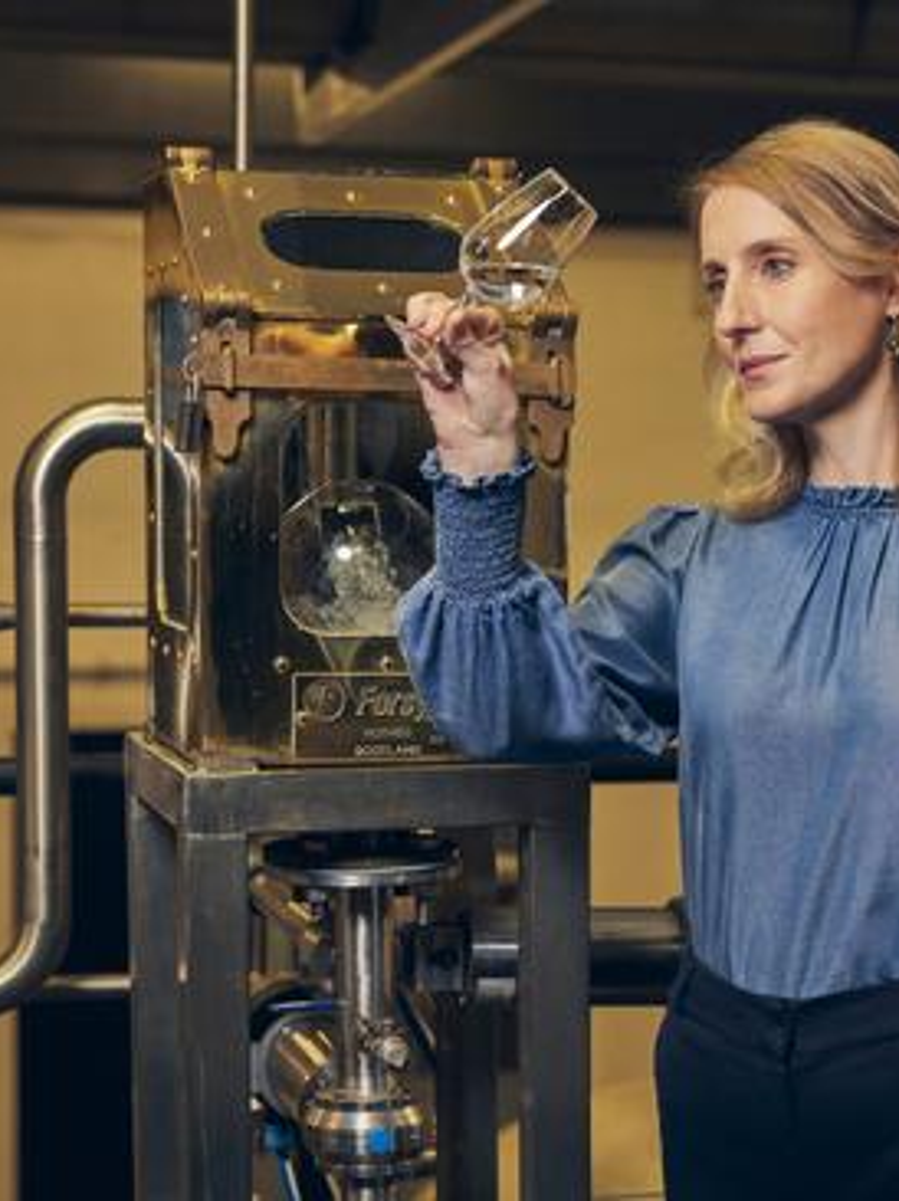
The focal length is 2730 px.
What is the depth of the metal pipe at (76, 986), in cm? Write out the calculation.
Endpoints: (38, 990), (131, 988)
Real span ~ 7.6 cm
Apparent span = sqrt((131 - 38)**2 + (990 - 988)**2) = 93 px
Distance from the camera = focal length * real span / apparent span = 2730 * 7.6 / 93 = 223.1 cm
